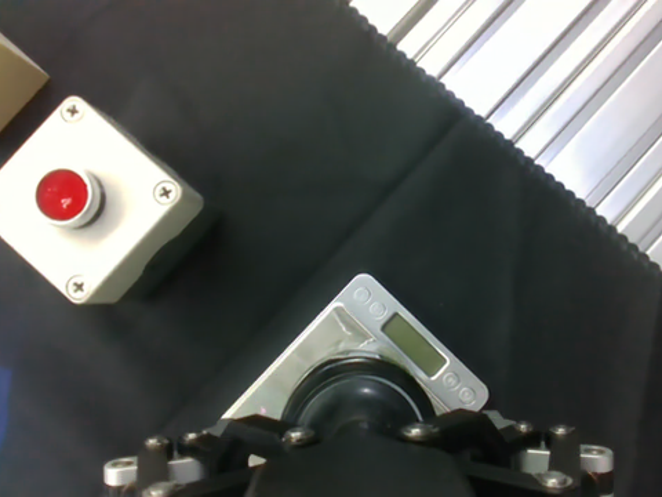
Prompt: Depth to point 94,240, please.
Response: about 30.5 centimetres

Prompt: Which object lies further away from the lens, the spot located at 407,338 or the spot located at 353,398?
Response: the spot located at 407,338

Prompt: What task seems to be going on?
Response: Weighing a round black object

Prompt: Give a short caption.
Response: Robot gripper over a small digital scale

Prompt: What distance is point 298,240 from the camera at?
Response: about 38.6 centimetres

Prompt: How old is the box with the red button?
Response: The photo can't show how old it is.

Prompt: Which one is farther, camera-wise: point 126,214 or point 231,355?
Response: point 231,355

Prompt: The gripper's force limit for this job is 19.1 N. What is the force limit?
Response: The gripper's force limit is 19.1 N.

